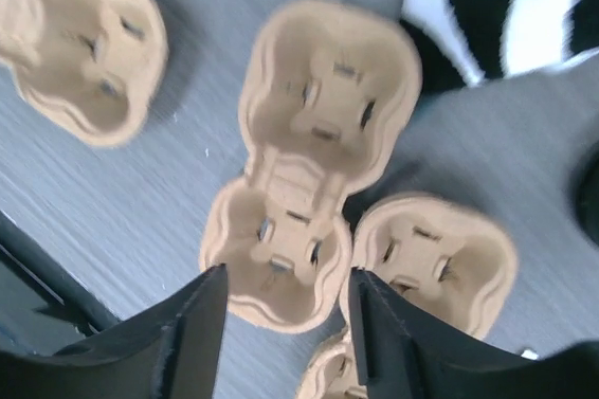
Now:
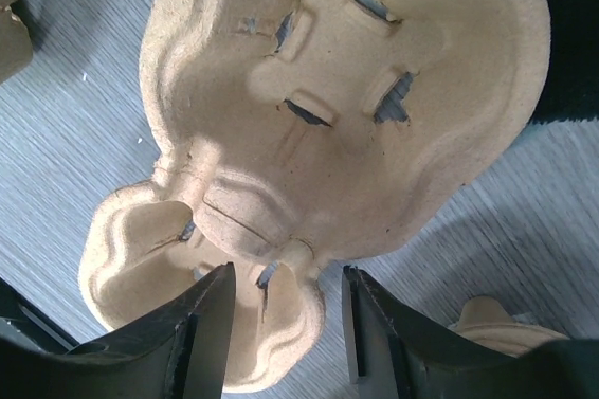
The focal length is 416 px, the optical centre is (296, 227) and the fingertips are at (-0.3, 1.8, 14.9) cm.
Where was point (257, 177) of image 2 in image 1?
[300, 155]
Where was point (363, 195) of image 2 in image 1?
[360, 164]
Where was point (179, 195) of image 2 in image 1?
[258, 183]
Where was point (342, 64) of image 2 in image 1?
[338, 102]
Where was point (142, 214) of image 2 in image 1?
[238, 201]
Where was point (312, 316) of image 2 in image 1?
[343, 240]
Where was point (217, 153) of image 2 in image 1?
[278, 151]
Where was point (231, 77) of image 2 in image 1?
[282, 120]
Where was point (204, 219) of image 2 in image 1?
[273, 187]
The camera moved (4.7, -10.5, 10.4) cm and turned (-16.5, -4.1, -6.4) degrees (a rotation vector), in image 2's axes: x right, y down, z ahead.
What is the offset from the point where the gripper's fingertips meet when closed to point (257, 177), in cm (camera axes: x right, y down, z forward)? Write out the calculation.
Match in image 1: (300, 155)
Lens distortion: small
With the camera's turn undone = (300, 155) rotated by (16.5, 4.1, 6.4) degrees = (348, 24)
Shift in y = 24 - 177 = -153 px
Pixels from centre = 24 - 227 = -203 px
Depth = (focal length * move down - pixels from centre * move ahead) / shift = (416 * (-10.5) - (-203) * 10.4) / (-153) = (-4368 - (-2111.2)) / (-153) = -2256.8 / (-153) = 14.8 cm
Right of the camera = (x - centre x) * depth / focal length = (257 - 296) * 14.8 / 416 = -1.4 cm
Down from the camera = (y - centre y) * depth / focal length = (177 - 227) * 14.8 / 416 = -1.8 cm
From the fingertips = (right, down, depth) - fingertips = (-1.4, -1.8, 14.8) - (-0.3, 1.8, 14.9) = (-1.1, -3.6, -0.1) cm
Between the fingers? no
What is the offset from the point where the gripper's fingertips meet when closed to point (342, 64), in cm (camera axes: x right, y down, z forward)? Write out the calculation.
Match in image 1: (338, 102)
Lens distortion: small
With the camera's turn undone = (338, 102) rotated by (16.5, 4.1, 6.4) degrees = (400, -39)
Shift in y = -39 - 64 = -103 px
Pixels from centre = -39 - 227 = -266 px
Depth = (focal length * move down - pixels from centre * move ahead) / shift = (416 * (-10.5) - (-266) * 10.4) / (-103) = (-4368 - (-2766.4)) / (-103) = -1601.6 / (-103) = 15.5 cm
Right of the camera = (x - centre x) * depth / focal length = (342 - 296) * 15.5 / 416 = 1.7 cm
Down from the camera = (y - centre y) * depth / focal length = (64 - 227) * 15.5 / 416 = -6.1 cm
From the fingertips = (right, down, depth) - fingertips = (1.7, -6.1, 15.5) - (-0.3, 1.8, 14.9) = (2.0, -7.9, 0.6) cm
Between the fingers? no
